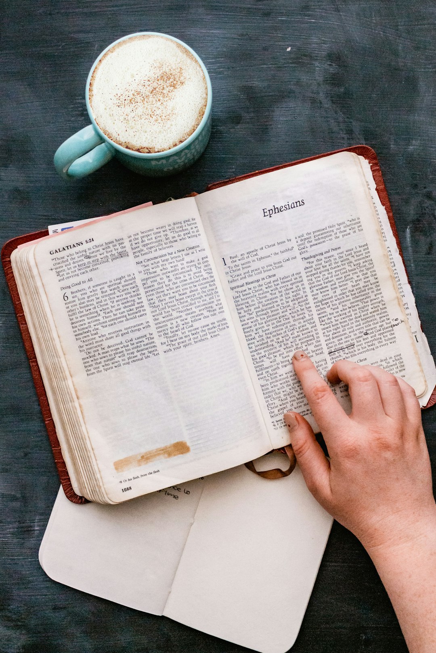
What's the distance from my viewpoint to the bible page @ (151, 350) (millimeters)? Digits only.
490
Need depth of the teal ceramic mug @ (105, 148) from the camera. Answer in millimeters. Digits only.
445
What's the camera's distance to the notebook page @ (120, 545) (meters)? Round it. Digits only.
0.51
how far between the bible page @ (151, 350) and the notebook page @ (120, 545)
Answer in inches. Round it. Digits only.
7
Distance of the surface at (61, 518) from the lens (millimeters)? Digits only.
511
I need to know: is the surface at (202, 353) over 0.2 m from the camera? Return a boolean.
true
